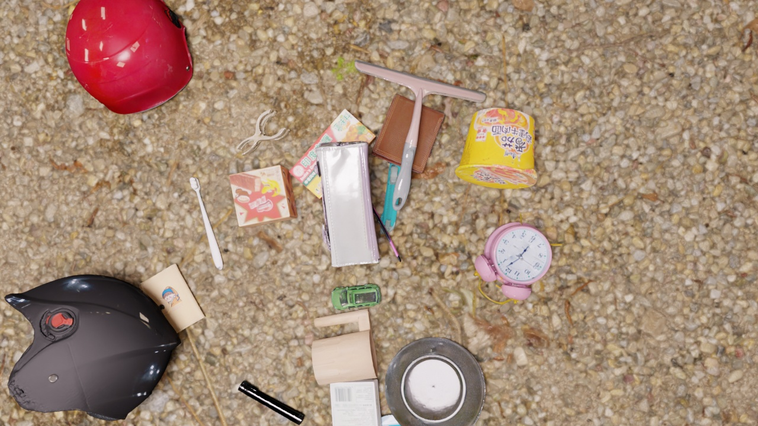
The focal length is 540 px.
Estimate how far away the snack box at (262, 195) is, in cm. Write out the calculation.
Opposite edges: (233, 201), (292, 190)
Actual span ~ 10.7 cm
Span in pixels = sqrt((292 - 233)**2 + (201 - 190)**2) = 60 px
Depth = focal length * actual span / span in pixels = 540 * 10.7 / 60 = 96.3 cm
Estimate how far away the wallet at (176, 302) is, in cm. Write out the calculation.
Opposite edges: (156, 273), (188, 327)
Actual span ~ 11.5 cm
Span in pixels = sqrt((188 - 156)**2 + (327 - 273)**2) = 63 px
Depth = focal length * actual span / span in pixels = 540 * 11.5 / 63 = 98.6 cm
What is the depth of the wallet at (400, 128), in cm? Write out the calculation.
Opposite edges: (413, 100), (389, 162)
Actual span ~ 12.0 cm
Span in pixels = sqrt((413 - 389)**2 + (162 - 100)**2) = 66 px
Depth = focal length * actual span / span in pixels = 540 * 12.0 / 66 = 98.2 cm
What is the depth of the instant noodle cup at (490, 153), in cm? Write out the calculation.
Opposite edges: (455, 172), (536, 172)
Actual span ~ 14.1 cm
Span in pixels = 536 - 455 = 81 px
Depth = focal length * actual span / span in pixels = 540 * 14.1 / 81 = 94.0 cm
